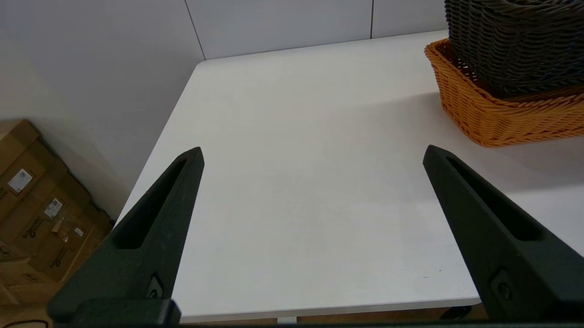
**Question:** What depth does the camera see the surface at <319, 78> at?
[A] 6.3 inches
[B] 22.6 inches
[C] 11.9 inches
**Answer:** [B]

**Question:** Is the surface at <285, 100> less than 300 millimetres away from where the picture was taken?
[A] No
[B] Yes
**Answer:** [A]

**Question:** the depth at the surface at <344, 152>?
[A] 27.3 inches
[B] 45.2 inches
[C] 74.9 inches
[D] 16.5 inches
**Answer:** [D]

